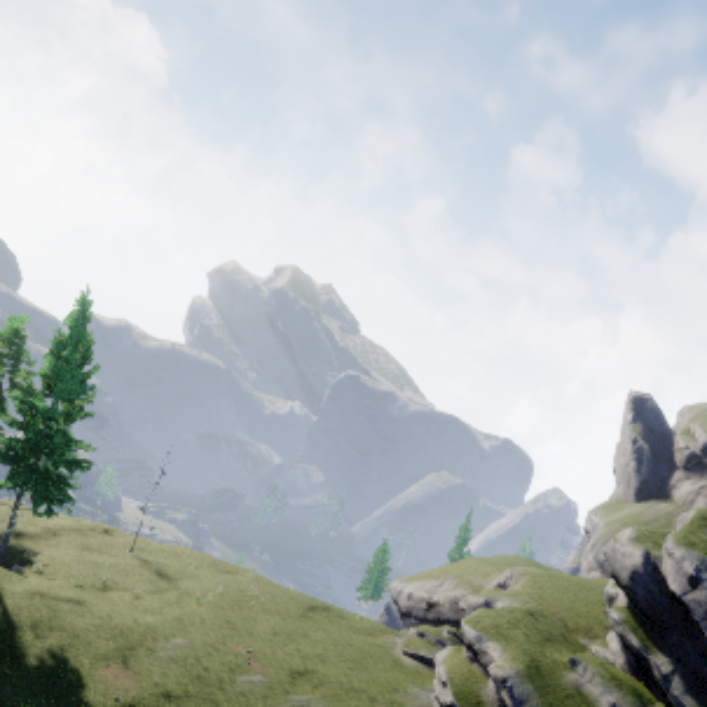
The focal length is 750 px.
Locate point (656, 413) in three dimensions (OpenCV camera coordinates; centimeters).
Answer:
(3159, 659, 7521)

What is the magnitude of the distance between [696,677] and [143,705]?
26183 mm

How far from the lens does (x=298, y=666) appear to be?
1568 inches

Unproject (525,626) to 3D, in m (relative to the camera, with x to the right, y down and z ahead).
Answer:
(9.74, 15.46, 39.23)

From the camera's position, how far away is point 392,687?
3982 centimetres

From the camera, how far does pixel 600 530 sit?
6576cm

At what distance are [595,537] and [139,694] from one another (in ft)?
148

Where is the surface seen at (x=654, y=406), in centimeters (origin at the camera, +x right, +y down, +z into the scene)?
(3138, 589, 7545)

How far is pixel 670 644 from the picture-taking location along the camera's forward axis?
34.1m

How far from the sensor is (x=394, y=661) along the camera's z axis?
146 ft

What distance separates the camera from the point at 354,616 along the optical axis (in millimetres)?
53524

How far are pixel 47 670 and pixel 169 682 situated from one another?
18.0ft

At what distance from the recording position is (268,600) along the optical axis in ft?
165

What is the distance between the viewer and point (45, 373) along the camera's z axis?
129 feet

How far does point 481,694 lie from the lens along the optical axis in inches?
1386
